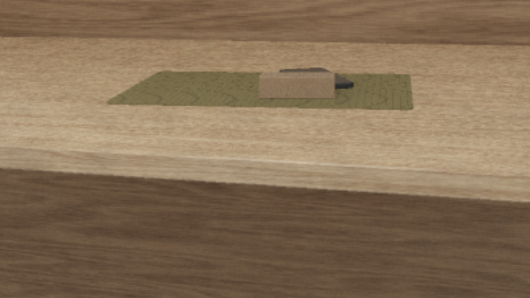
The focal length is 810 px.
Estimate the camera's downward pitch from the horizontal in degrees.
roughly 14 deg
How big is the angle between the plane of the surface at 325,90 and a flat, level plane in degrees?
roughly 89 deg
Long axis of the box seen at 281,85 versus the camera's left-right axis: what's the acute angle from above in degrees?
roughly 5 deg
